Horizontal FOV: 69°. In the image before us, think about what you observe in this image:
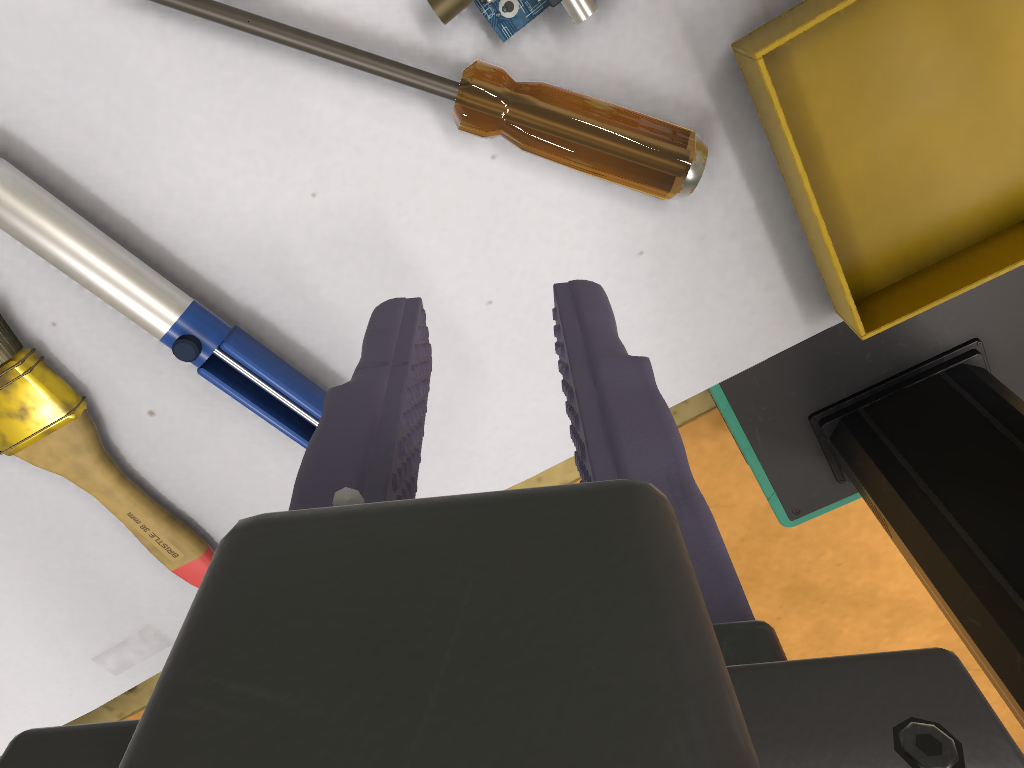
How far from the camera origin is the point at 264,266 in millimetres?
267

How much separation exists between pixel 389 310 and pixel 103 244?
147 millimetres

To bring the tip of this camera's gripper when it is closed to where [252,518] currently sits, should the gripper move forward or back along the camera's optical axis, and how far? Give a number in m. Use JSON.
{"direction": "back", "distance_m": 0.117}

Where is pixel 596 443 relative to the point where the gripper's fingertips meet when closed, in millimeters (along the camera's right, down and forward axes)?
(17, 23, -58)

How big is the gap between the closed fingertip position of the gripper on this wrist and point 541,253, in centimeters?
10.7

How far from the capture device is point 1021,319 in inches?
34.18

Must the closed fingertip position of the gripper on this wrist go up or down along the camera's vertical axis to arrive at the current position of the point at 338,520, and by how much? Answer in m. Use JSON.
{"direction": "down", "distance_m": 0.023}

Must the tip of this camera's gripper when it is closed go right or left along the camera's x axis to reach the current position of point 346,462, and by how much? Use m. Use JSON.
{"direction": "left", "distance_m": 0.020}

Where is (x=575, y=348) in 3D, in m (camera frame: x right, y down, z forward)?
(0.012, -0.007, 0.136)

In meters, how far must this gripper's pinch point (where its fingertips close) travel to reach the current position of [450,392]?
0.131

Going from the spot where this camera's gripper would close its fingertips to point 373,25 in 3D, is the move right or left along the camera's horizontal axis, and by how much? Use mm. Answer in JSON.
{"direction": "left", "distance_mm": 38}

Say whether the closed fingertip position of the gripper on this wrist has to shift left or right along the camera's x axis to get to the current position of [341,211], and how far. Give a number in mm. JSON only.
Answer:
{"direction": "left", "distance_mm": 55}

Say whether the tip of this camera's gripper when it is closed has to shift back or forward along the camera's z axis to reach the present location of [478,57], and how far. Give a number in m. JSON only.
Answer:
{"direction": "forward", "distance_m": 0.066}

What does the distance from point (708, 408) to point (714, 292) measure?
0.962m

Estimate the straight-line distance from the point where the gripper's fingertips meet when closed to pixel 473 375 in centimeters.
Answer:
12.6

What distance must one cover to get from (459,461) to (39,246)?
0.557 ft

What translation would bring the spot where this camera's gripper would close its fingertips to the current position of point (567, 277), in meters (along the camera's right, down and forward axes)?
(0.025, -0.026, 0.105)

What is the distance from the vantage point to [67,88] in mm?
234

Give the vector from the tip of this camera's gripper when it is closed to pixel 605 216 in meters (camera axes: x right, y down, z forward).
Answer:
(0.038, -0.046, 0.094)

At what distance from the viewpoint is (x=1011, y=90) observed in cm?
24.3
